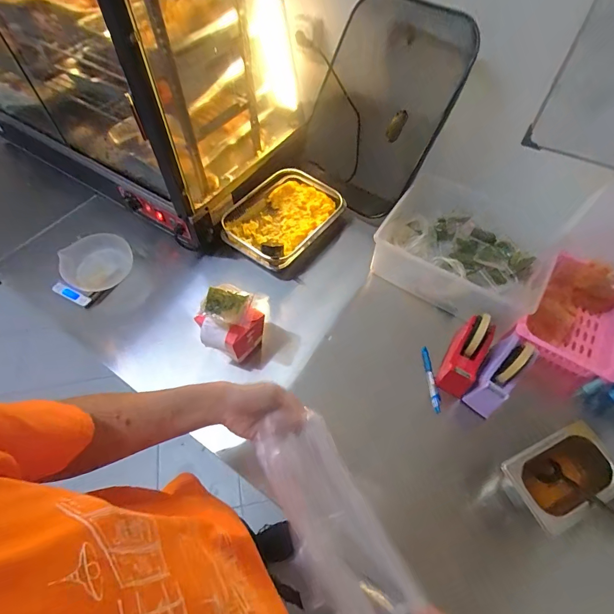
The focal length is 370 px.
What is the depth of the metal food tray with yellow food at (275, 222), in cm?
96.9
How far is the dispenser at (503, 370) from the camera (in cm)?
71.5
